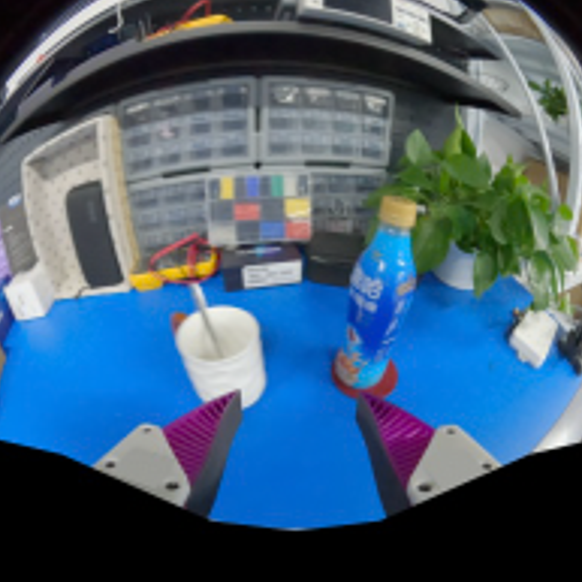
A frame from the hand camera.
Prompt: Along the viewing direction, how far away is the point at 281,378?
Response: about 31.7 centimetres

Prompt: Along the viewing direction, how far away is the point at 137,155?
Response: about 39.9 centimetres

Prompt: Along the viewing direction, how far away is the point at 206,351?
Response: about 29.5 centimetres

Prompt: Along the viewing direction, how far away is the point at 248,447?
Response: about 24.0 centimetres

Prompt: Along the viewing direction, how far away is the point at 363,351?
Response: about 25.0 centimetres

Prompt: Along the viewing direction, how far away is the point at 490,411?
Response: about 25.2 centimetres

